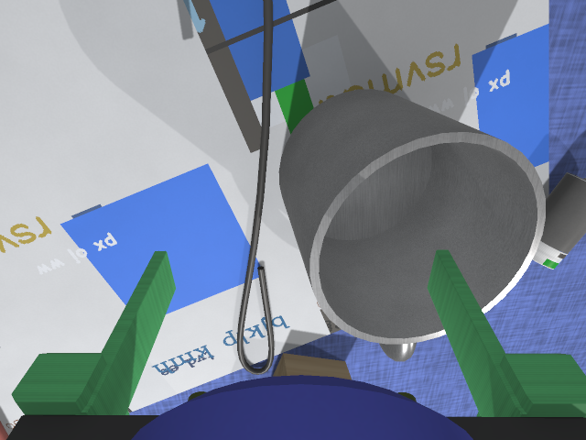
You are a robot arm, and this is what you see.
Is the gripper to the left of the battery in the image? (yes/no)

yes

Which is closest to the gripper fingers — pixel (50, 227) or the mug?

the mug

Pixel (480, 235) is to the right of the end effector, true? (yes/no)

yes

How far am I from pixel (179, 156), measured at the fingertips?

89 millimeters

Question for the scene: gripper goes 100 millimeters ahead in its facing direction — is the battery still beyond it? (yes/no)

no

